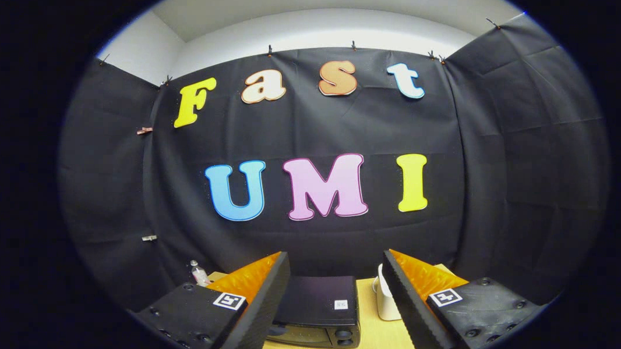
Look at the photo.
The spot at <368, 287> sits 57.8 centimeters from the camera.
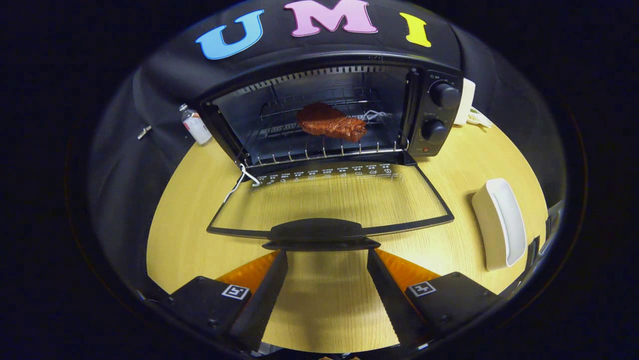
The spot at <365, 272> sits 15.9 centimeters from the camera.
